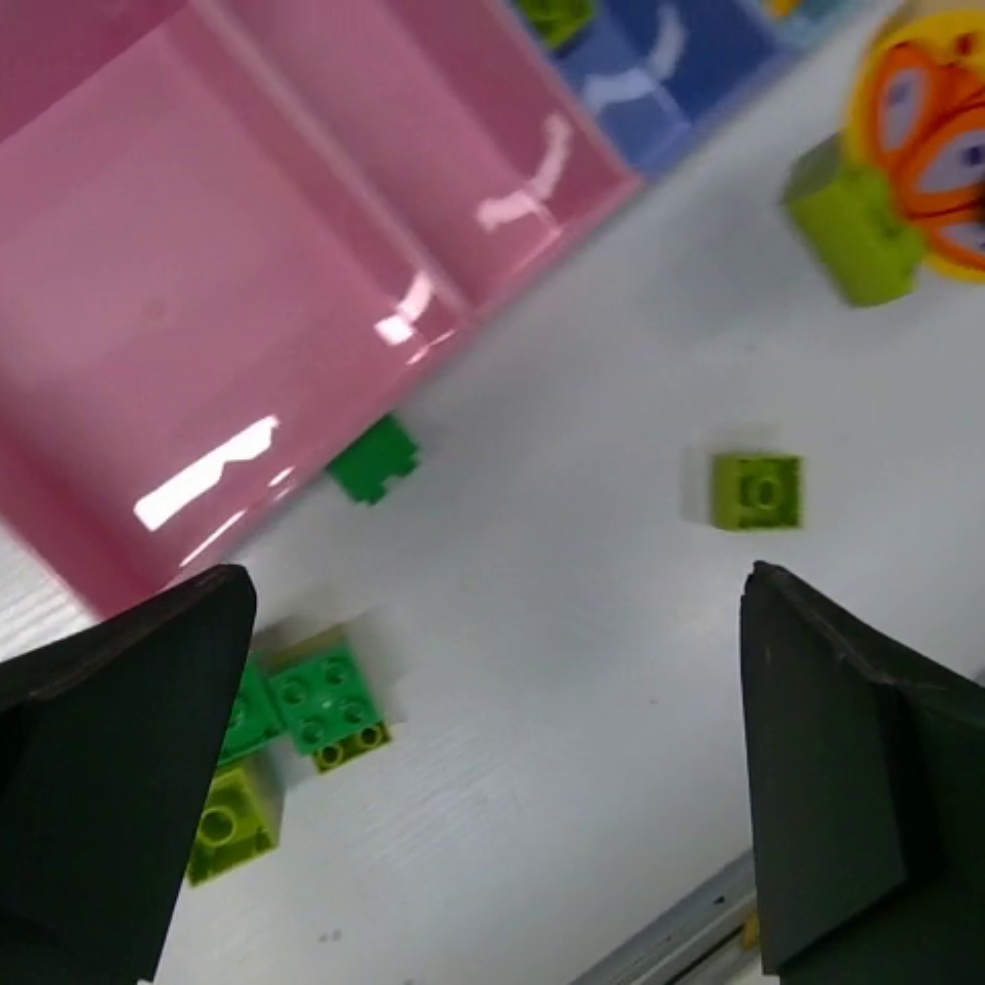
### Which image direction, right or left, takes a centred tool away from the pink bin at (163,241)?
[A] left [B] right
[B] right

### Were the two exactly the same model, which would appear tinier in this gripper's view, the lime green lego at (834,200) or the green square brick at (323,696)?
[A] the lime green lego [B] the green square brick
[B] the green square brick

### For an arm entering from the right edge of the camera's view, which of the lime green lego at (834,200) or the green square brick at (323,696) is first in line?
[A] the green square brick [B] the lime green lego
[B] the lime green lego

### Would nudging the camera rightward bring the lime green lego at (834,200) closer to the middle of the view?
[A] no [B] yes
[B] yes

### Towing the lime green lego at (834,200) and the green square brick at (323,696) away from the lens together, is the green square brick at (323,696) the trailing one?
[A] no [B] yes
[A] no

